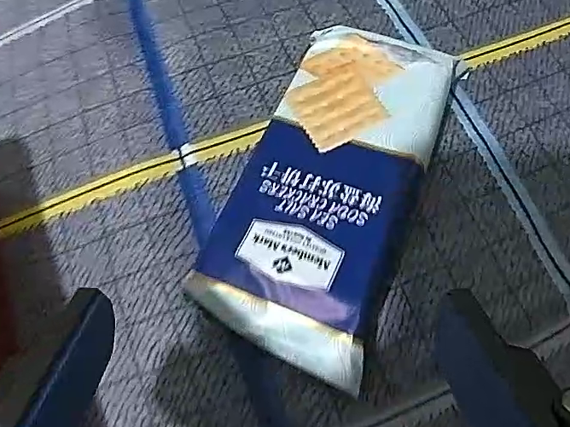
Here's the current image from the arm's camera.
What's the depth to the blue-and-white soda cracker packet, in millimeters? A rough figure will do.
150 mm.

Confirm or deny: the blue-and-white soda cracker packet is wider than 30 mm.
Yes.

